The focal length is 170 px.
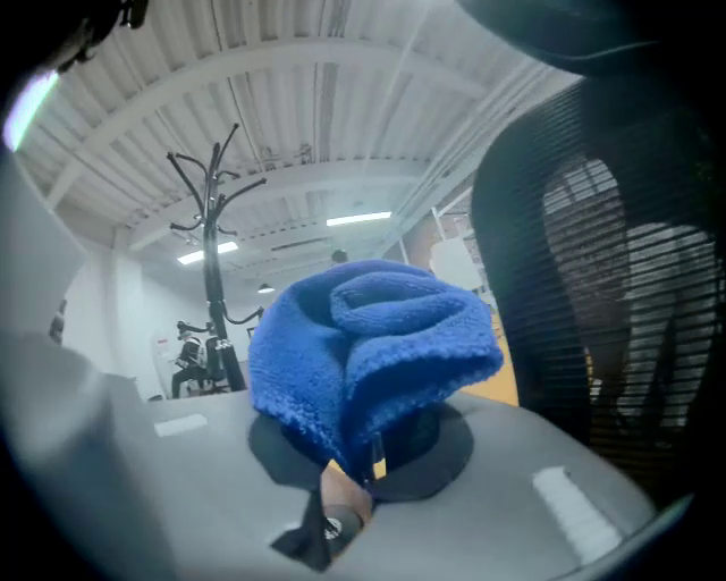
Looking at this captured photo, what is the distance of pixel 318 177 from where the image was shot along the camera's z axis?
6.832ft

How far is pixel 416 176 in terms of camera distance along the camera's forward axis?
2.44 m

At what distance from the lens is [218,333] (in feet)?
1.27

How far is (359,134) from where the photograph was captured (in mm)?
1746

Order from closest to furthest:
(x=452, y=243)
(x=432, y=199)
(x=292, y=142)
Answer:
(x=452, y=243), (x=292, y=142), (x=432, y=199)

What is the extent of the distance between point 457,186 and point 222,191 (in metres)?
3.56

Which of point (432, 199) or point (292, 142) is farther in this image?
point (432, 199)

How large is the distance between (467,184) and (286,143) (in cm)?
262.4

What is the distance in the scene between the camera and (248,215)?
8.939 feet

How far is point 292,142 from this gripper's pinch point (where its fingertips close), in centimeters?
249.8

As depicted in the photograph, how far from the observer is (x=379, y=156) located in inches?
87.66

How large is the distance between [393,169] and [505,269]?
9.587 feet

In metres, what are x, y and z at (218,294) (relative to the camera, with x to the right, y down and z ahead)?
(-0.424, 0.021, 0.406)

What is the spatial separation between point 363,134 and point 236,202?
6.283 feet

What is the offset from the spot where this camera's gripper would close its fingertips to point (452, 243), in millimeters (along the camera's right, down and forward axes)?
(296, -199, 415)

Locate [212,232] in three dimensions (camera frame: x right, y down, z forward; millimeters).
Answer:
(-470, -171, 411)

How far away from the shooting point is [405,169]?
2391mm

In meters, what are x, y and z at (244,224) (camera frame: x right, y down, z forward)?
(-2.447, -1.289, 2.941)

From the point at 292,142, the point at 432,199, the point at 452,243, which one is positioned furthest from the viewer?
the point at 432,199

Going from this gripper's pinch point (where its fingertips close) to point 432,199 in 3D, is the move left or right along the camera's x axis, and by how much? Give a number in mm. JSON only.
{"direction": "right", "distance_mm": 1338}

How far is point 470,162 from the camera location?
1.95 metres

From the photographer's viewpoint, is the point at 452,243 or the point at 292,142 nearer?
the point at 452,243

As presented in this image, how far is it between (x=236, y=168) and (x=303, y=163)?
91.0 centimetres

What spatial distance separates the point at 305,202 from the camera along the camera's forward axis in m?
2.96

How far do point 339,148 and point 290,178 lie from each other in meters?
0.78
